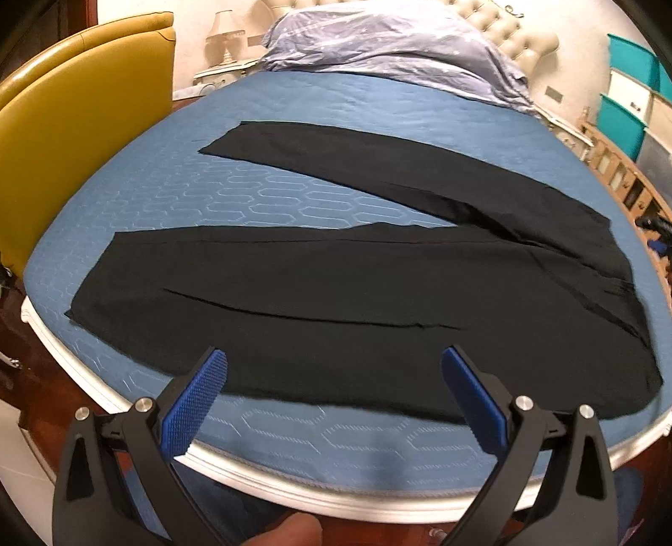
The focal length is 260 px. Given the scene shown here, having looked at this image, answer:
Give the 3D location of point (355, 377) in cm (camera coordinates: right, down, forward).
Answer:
(1.6, 8.5, 20.3)

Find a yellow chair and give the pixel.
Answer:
(78, 124)

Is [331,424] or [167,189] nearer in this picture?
[331,424]

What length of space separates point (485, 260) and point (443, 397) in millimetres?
172

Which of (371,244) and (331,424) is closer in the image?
(331,424)

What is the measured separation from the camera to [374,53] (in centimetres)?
88.3

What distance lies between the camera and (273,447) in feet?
0.56

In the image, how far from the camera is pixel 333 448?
176 millimetres

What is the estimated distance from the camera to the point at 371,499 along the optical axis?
0.14 meters

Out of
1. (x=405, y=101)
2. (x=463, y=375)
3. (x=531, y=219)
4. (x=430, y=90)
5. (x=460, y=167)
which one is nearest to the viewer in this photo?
(x=463, y=375)

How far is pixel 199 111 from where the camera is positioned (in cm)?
65.4

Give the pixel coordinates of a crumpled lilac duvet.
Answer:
(390,44)

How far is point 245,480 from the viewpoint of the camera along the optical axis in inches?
5.81

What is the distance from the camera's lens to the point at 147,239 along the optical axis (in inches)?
11.81

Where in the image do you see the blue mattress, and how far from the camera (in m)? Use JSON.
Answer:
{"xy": [260, 196], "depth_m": 0.351}

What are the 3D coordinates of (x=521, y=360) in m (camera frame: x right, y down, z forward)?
(0.188, 0.087, 0.204)

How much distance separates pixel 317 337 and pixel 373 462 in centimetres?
12.0

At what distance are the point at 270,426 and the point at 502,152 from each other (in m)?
0.73

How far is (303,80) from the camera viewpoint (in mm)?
861

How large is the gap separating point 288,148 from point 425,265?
33.2cm
